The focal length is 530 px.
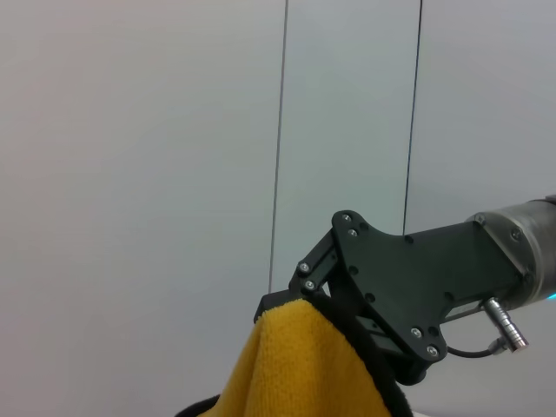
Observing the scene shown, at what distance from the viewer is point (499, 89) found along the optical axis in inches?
34.40

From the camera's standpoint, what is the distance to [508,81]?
2.851 ft

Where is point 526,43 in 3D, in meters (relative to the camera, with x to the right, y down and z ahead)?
(0.408, -0.268, 0.857)

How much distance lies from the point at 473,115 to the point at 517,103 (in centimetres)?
6.7

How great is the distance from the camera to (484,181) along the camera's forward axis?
891mm

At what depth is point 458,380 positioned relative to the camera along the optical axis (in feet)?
3.028

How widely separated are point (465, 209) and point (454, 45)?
0.904 ft

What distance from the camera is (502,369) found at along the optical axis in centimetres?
89.8

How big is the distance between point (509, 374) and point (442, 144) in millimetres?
403

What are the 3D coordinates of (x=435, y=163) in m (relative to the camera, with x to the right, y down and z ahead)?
(0.280, -0.081, 0.911)

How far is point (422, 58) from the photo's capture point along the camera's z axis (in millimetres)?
906

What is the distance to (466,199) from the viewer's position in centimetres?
90.1

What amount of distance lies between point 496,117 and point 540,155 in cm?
9.2

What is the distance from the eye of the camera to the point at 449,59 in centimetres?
89.4

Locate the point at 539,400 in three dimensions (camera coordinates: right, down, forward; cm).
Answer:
(44.1, 31.2, 88.0)

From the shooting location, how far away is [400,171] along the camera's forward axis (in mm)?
870

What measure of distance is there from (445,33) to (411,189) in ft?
0.874

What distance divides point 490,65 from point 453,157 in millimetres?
159
